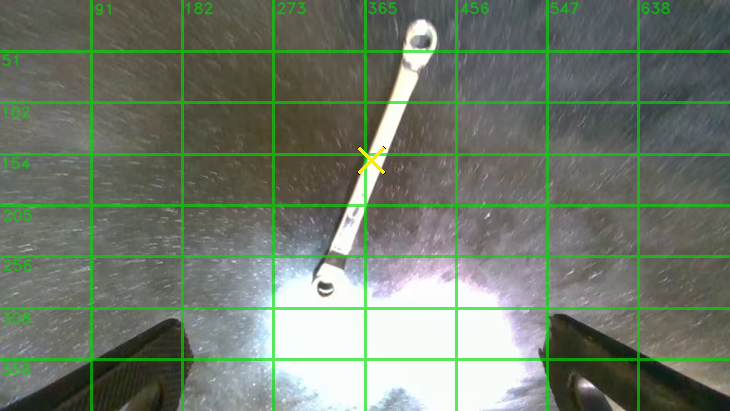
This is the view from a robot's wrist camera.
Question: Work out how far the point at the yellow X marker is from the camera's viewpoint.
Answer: 25.9 cm

